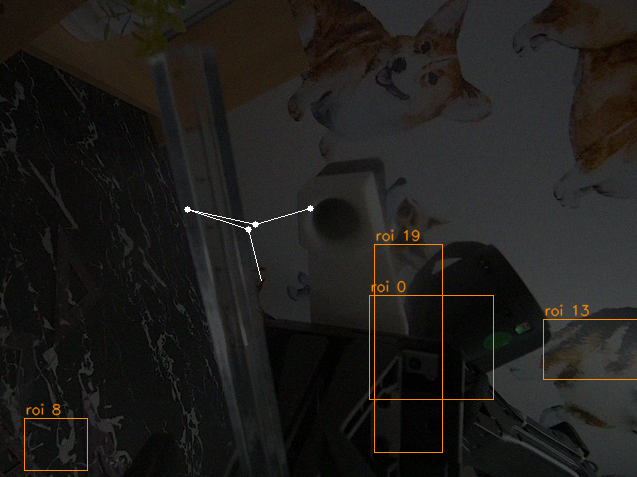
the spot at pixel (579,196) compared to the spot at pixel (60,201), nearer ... the spot at pixel (60,201)
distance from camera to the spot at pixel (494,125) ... 27.6 inches
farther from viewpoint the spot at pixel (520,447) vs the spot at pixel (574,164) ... the spot at pixel (574,164)
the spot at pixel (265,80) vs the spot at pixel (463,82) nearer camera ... the spot at pixel (265,80)
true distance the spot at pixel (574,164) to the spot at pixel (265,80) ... 21.5 inches
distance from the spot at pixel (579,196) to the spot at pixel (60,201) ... 31.6 inches
